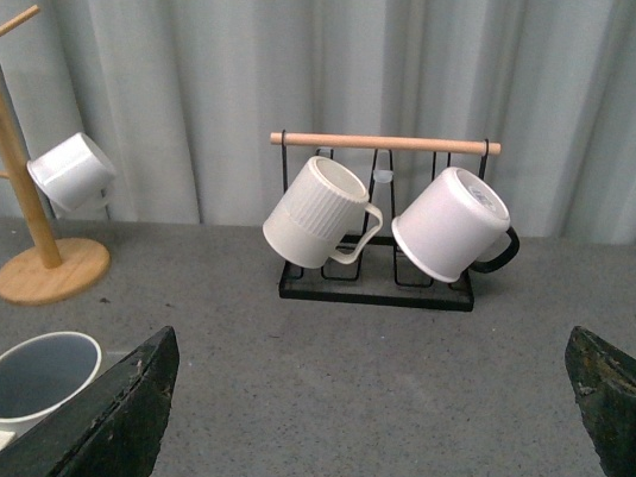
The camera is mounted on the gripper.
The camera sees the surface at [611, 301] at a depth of 547 millimeters.
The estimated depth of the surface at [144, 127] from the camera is 628 millimeters.
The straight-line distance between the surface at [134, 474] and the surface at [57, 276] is 580 millimeters.
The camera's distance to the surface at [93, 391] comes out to 77 millimeters.
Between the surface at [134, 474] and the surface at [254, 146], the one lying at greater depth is the surface at [254, 146].
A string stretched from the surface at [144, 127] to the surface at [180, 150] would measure 54 millimeters.
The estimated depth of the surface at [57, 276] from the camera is 585 millimeters.
